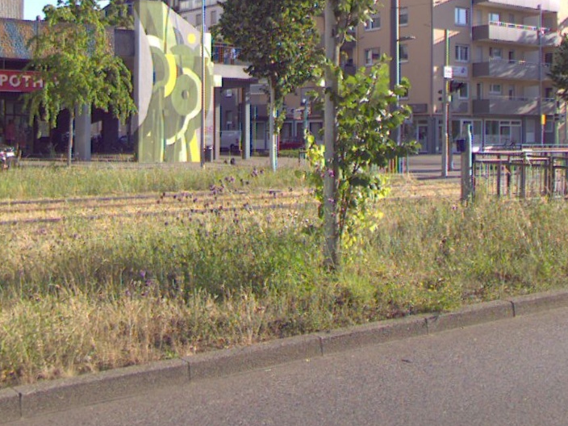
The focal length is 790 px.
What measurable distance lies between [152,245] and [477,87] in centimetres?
6070

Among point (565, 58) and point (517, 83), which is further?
point (517, 83)

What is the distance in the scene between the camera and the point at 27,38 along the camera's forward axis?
31.8 m

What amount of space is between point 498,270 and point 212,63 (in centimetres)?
3833

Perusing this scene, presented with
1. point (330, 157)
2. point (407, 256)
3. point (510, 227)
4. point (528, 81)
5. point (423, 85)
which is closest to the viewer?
point (330, 157)

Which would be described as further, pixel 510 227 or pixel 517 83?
pixel 517 83

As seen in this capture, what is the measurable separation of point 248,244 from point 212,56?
45.2m

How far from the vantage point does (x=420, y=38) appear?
60.9 meters

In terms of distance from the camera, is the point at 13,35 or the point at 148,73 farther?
the point at 148,73

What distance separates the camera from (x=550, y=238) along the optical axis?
921 centimetres

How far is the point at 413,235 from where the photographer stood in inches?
346

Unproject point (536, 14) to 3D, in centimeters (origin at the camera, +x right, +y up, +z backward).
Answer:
(2139, 1635, -6920)

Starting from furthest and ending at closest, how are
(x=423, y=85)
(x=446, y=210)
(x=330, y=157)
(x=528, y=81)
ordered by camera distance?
(x=528, y=81)
(x=423, y=85)
(x=446, y=210)
(x=330, y=157)

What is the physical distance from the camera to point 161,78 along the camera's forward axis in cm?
4168

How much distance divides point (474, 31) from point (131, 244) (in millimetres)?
59174

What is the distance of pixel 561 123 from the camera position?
230 feet

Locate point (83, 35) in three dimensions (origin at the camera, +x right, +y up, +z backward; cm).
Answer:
(-865, 731, -3308)

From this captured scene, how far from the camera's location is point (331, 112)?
724 centimetres

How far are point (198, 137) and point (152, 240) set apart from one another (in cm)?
2948

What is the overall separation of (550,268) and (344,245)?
196cm

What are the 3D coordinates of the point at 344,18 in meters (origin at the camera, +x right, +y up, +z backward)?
(0.55, 1.71, -7.23)

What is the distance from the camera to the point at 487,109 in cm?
6609

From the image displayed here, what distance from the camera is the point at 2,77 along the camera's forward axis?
121 feet
